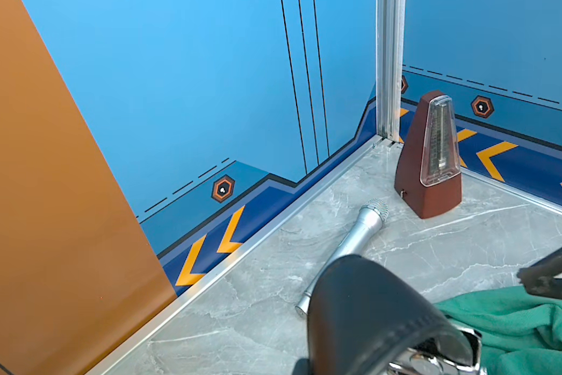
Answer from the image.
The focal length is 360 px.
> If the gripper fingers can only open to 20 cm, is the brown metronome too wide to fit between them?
nope
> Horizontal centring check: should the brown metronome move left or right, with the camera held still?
left
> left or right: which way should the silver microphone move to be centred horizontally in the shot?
left
